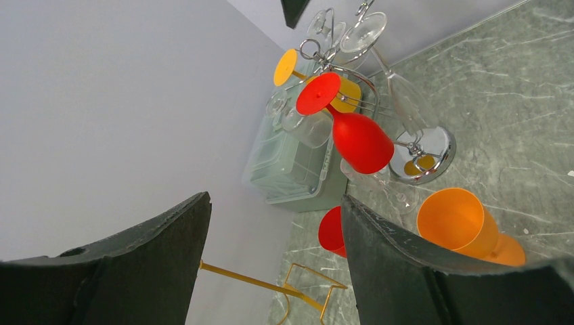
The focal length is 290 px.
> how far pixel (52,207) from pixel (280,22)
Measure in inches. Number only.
30.1
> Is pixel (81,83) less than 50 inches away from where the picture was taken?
yes
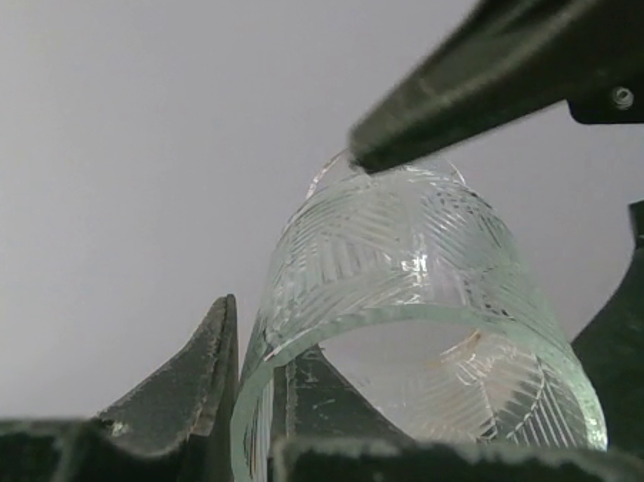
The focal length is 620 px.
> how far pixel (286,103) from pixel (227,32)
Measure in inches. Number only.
4.4
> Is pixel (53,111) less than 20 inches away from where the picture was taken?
no
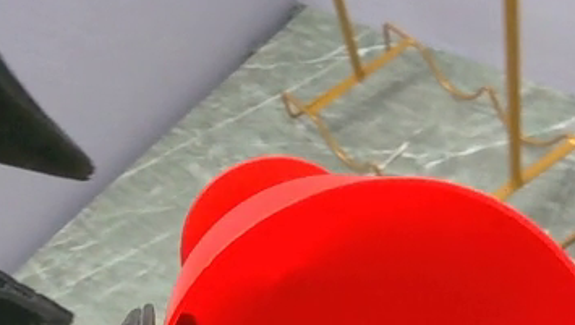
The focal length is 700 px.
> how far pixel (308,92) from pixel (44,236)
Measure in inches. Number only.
15.0
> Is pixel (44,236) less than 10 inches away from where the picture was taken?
no
